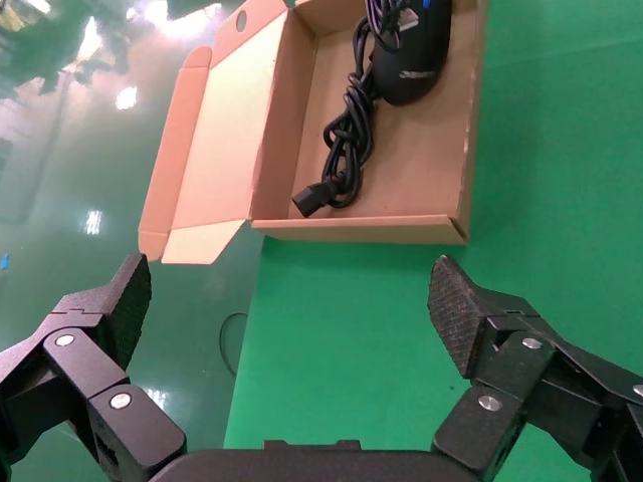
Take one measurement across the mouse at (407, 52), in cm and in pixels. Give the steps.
Physical size ≈ 6.4 cm
Edges: (373, 52), (447, 52)
Apparent size = 447 - 373 = 74 px
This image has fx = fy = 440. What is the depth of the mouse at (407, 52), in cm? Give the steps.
Distance from the camera = focal length * physical size / apparent size = 440 * 6.4 / 74 = 38.1 cm
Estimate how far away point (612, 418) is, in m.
0.094
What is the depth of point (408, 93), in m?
0.394
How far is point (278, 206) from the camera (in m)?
0.449
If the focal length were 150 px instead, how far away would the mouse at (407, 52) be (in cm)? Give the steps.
Distance from the camera = focal length * physical size / apparent size = 150 * 6.4 / 74 = 13.0 cm
